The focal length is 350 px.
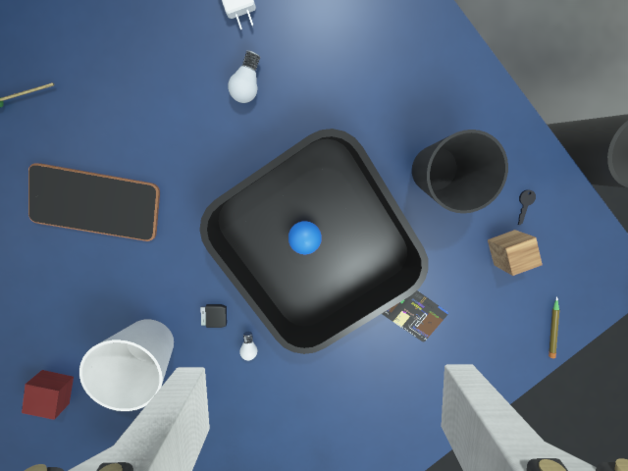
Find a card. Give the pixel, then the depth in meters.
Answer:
[417, 315], 0.467 meters

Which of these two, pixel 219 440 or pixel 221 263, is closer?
pixel 221 263

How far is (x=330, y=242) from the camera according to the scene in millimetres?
436

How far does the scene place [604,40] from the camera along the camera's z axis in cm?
52.4

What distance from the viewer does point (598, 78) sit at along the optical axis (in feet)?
1.919

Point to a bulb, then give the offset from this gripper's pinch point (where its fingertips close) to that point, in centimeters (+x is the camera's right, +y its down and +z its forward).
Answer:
(244, 78), offset (-7.7, -21.8, 25.3)

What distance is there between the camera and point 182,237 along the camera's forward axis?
0.431m

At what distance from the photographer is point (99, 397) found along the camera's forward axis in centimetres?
39.5

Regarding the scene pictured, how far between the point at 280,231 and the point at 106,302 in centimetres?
24.5

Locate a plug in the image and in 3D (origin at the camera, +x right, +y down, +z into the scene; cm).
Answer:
[214,315], at (-12.9, 10.3, 44.6)

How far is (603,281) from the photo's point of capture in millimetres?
467

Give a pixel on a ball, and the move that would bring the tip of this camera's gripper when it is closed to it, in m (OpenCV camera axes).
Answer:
(304,237), offset (-0.014, -0.050, 0.282)

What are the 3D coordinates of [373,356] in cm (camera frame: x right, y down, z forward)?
(8.2, 16.8, 47.9)

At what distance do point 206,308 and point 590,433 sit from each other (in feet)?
6.650

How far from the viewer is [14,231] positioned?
420 mm

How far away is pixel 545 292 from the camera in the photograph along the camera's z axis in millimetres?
467

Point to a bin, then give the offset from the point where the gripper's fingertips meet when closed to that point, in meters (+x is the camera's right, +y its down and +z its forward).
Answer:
(345, 258), offset (0.037, -0.023, 0.330)

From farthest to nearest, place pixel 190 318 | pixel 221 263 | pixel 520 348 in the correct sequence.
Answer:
pixel 520 348 > pixel 190 318 > pixel 221 263

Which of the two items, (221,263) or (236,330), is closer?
(221,263)

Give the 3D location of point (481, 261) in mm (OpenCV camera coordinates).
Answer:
(220, 34, 453)

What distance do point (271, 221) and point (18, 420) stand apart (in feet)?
1.491

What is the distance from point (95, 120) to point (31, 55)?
89 mm

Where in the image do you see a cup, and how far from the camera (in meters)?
[462, 171], 0.409 meters
